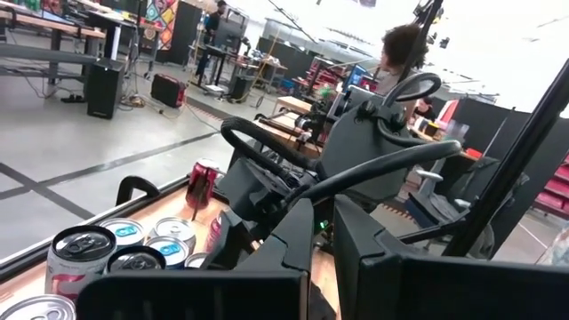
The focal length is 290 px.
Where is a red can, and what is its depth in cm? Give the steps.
Pixel: (204, 172)
Endpoints: (194, 207), (207, 159)
Apparent size = sqrt((207 - 194)^2 + (207 - 159)^2) = 50 px
True size: about 13.2 cm
Depth = focal length * true size / apparent size = 290 * 13.2 / 50 = 76.6 cm
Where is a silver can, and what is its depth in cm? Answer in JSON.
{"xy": [84, 244], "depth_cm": 28.5}
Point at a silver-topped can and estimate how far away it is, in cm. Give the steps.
Pixel: (174, 227)
Endpoints: (156, 224), (196, 240)
Apparent size = sqrt((196 - 156)^2 + (240 - 224)^2) = 43 px
True size: about 6.0 cm
Depth = focal length * true size / apparent size = 290 * 6.0 / 43 = 40.5 cm
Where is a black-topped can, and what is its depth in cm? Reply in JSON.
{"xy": [135, 258], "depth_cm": 29.3}
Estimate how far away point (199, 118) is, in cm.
438.8
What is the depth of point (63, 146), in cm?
240.5
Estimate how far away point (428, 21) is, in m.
1.532
